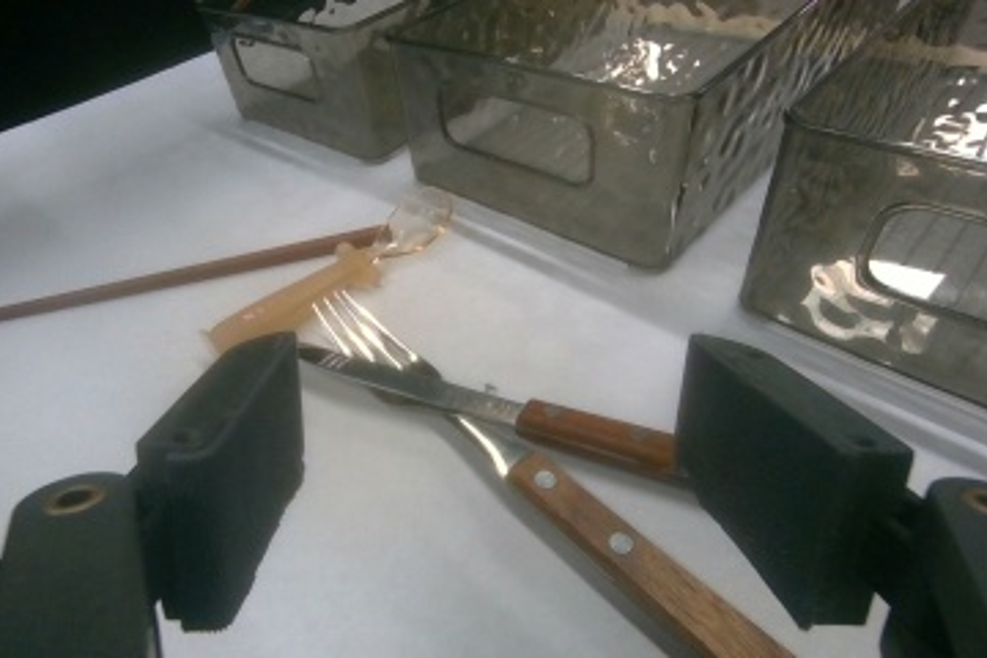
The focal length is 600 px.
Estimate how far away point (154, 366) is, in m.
0.251
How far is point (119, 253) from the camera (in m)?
0.318
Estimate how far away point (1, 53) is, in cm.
63.4
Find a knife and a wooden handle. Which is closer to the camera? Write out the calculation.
Knife: at (631, 445), depth ≈ 18.1 cm
Wooden handle: at (673, 596), depth ≈ 14.7 cm
Depths: 14.7 < 18.1
Closer: wooden handle
